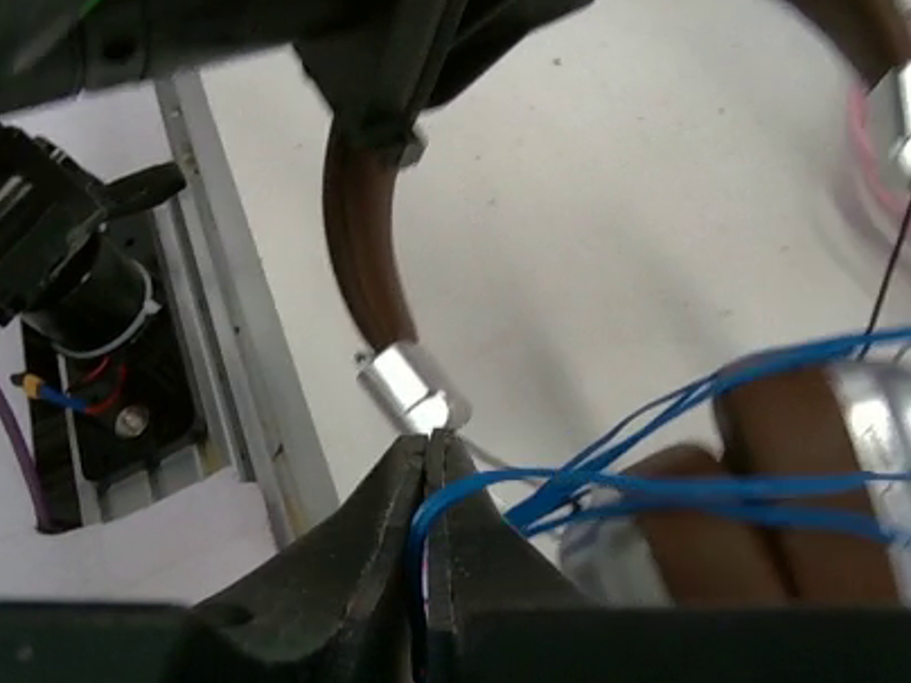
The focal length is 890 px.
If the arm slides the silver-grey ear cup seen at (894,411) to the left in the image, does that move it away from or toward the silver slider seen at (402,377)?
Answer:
toward
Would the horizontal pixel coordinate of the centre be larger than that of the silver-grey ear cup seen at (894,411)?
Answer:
no
